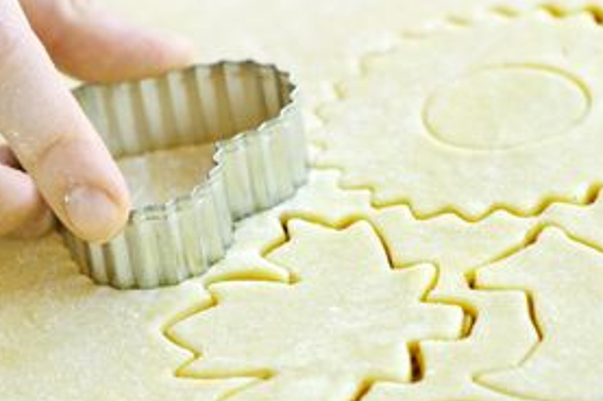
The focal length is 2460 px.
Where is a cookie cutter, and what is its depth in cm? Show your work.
Pixel: (229, 181)
Edges: (103, 282), (271, 66)
Size in the image = √((271 - 103)² + (282 - 66)²) = 274 px
Physical size ≈ 5.7 cm
Distance = focal length × physical size / size in the image = 2460 × 5.7 / 274 = 51.2 cm
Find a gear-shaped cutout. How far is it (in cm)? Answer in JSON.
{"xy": [510, 112], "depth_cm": 53.2}
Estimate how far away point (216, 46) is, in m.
0.586
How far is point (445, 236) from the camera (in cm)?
49.6
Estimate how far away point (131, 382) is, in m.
0.471
